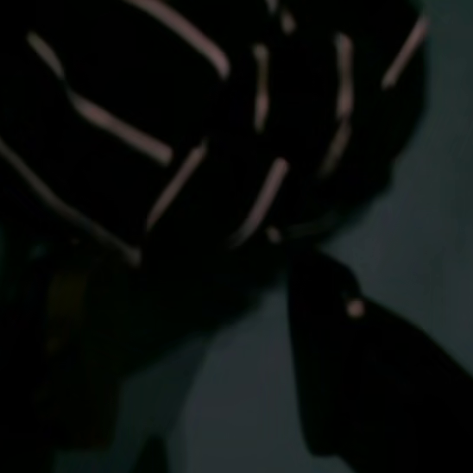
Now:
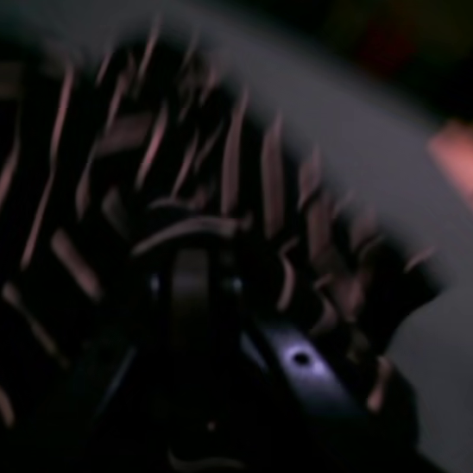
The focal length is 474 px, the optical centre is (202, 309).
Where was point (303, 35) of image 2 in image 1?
out of view
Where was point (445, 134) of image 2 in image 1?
out of view
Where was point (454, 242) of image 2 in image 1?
out of view
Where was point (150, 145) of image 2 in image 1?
out of view
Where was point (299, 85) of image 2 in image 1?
out of view
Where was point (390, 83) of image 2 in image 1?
out of view
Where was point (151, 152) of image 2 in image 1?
out of view
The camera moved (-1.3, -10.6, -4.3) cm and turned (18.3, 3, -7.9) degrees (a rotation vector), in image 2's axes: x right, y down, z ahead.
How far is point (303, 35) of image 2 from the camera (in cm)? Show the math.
Same point in image 1: out of view, so can't triangulate
Depth by eye ~ 38.0 cm
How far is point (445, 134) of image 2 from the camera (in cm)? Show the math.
Same point in image 1: out of view, so can't triangulate
Depth by eye ~ 38.3 cm
